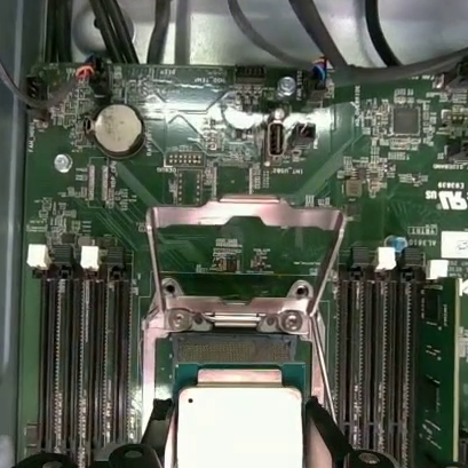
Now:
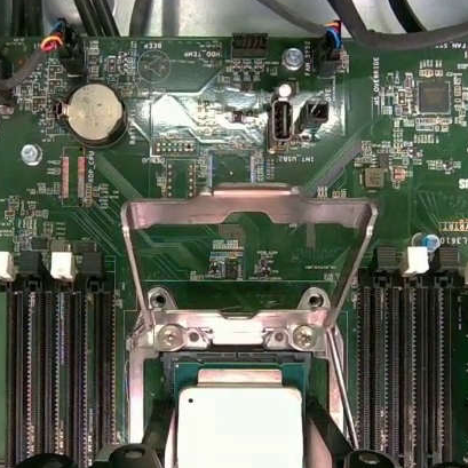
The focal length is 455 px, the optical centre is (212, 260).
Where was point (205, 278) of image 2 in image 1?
[209, 271]
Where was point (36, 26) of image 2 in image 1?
[66, 51]
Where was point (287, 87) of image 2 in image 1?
[281, 111]
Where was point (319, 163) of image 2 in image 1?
[307, 174]
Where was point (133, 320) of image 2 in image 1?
[147, 305]
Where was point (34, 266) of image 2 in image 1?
[67, 257]
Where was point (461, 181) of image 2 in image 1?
[427, 192]
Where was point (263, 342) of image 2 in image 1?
[257, 326]
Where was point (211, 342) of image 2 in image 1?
[213, 325]
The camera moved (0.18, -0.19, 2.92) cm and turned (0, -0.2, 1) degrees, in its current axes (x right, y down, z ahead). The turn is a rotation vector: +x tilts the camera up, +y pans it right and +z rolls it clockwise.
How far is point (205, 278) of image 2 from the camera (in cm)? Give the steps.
In image 1: (209, 271)
Lens distortion: small
Corrected for the turn = (209, 271) rotated by (0, 0.2, -1) degrees = (211, 271)
Parallax in y = 271 - 278 = -7 px, too small to triangulate
Estimated depth ~ 16.2 cm
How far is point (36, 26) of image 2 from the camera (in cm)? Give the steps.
In image 1: (66, 51)
Lens distortion: small
Corrected for the turn = (66, 51) rotated by (0, 0.2, -1) degrees = (64, 54)
Parallax in x = 64 - 36 = 28 px
Pixels from centre = 64 - 212 = -148 px
Depth = (focal length * move right - pixels from centre * move ahead) / parallax = (455 * 0.18 - (-148) * 2.92) / 28 = (81.9 - (-432.16)) / 28 = 514.06 / 28 = 18.4 cm
